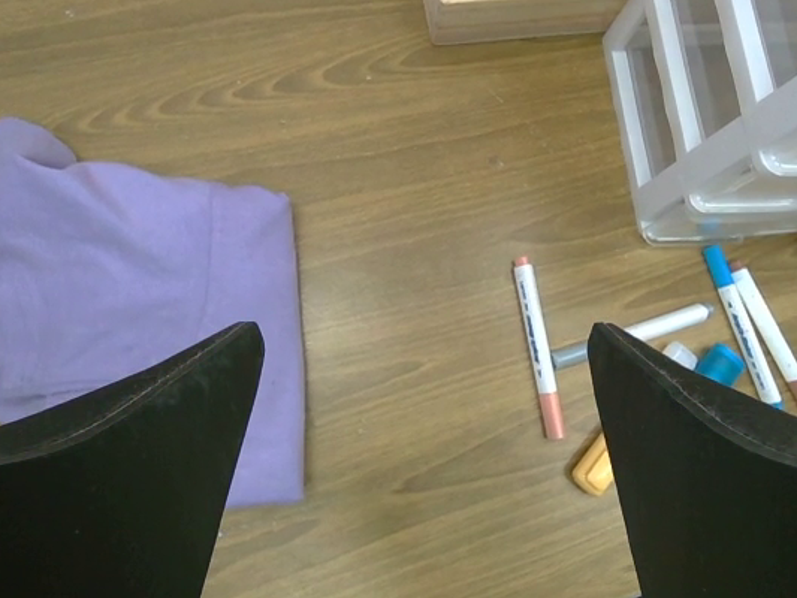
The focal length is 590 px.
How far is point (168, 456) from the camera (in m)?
0.101
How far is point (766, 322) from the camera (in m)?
0.415
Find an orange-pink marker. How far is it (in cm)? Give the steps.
Position in the image: (536, 329)
Opposite edges: (521, 257), (557, 439)
Apparent span = √((557 − 521)² + (439 − 257)²) = 186 px
Actual span ≈ 12.2 cm
Distance from the camera = focal length × actual span ÷ apparent span = 590 × 12.2 ÷ 186 = 38.7 cm
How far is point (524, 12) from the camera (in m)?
0.412
